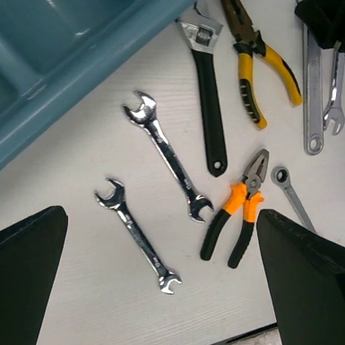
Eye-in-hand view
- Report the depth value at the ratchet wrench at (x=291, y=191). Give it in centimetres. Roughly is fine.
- approximately 43 cm
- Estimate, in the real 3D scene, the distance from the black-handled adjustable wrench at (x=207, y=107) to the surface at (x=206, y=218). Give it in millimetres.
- approximately 122 mm
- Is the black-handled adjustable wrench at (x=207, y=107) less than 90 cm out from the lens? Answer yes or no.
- yes
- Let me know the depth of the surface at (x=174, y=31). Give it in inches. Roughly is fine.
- approximately 14 in
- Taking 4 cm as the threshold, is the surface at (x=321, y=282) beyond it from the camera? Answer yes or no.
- yes
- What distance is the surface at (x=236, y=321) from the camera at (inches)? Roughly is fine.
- approximately 17 in
